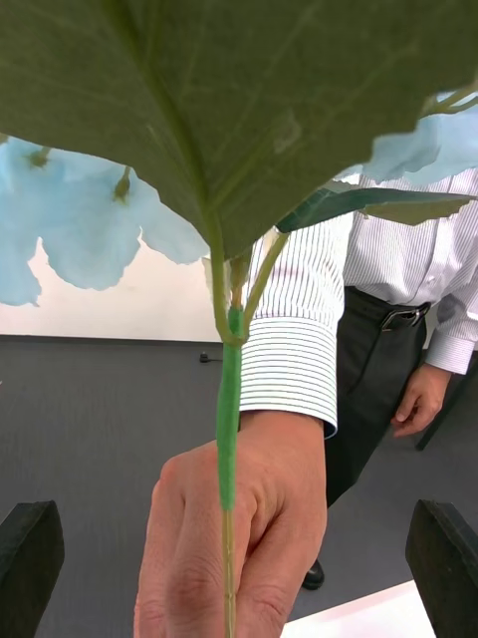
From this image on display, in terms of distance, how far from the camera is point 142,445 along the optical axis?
57.74 inches

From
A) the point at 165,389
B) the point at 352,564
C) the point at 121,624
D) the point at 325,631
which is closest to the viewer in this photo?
the point at 325,631

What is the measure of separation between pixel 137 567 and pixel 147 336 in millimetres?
1119

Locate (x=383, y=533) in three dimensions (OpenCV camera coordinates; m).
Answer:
(0.535, 0.782, 1.409)

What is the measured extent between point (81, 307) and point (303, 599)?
143.8cm

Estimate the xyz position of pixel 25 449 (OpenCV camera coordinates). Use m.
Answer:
(-0.723, 0.444, 1.323)

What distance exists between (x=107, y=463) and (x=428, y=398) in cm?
108.2

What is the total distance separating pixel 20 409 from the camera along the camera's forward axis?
57.44 inches

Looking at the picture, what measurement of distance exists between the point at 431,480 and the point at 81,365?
1629 mm

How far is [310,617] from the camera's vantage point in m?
0.412

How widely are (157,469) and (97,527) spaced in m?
0.283

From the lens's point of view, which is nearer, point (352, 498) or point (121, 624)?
point (121, 624)

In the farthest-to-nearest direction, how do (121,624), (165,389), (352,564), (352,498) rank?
(165,389), (352,498), (352,564), (121,624)

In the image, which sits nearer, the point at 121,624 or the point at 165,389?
the point at 121,624

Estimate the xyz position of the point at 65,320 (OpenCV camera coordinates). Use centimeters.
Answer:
(-80.3, 0.6, 182.2)

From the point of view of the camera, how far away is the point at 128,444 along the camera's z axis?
57.27 inches

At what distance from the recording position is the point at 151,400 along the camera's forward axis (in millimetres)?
1681

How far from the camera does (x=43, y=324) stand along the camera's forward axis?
70.77 inches

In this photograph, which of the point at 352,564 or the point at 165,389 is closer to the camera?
the point at 352,564

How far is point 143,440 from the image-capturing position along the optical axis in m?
1.486

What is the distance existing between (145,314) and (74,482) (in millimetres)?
874

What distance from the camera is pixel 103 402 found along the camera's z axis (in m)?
1.596

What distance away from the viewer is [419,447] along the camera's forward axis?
184.7cm
